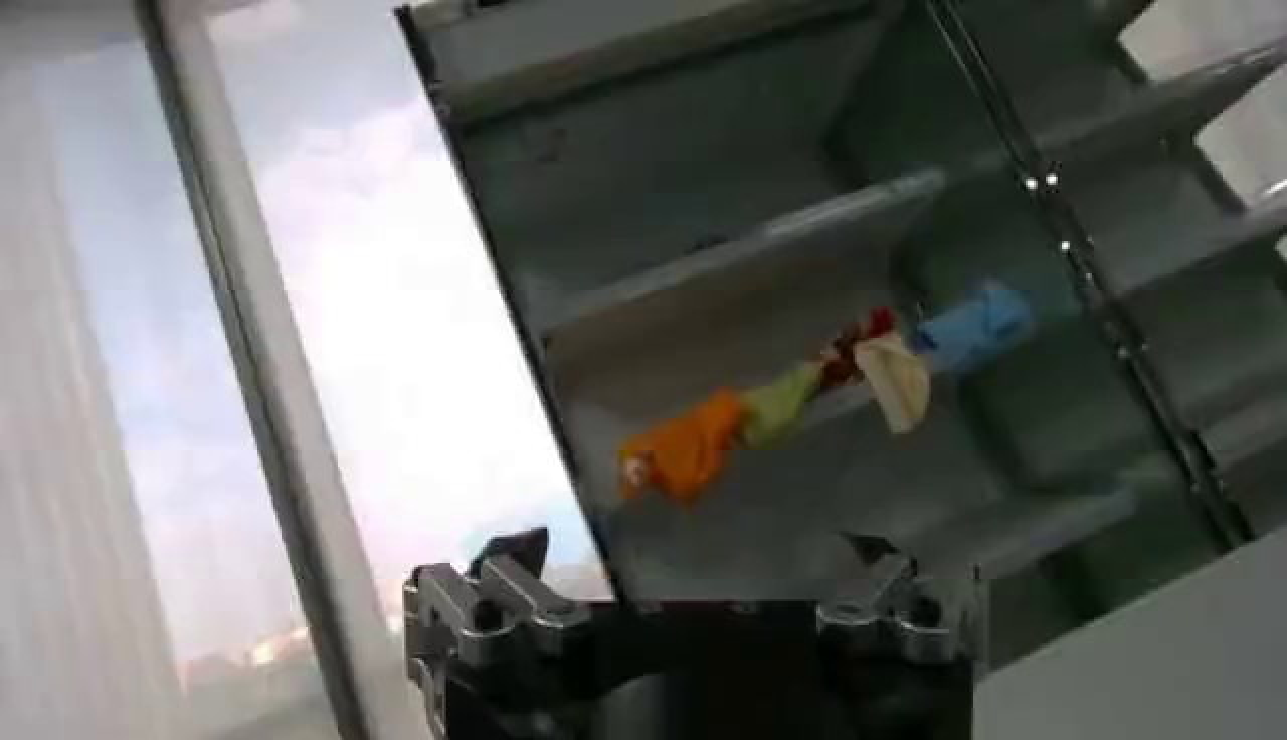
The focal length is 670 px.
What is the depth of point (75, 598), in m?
1.56
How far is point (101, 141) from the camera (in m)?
1.66
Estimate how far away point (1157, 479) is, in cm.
114.9
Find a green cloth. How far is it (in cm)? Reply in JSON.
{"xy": [775, 401], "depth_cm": 113.3}
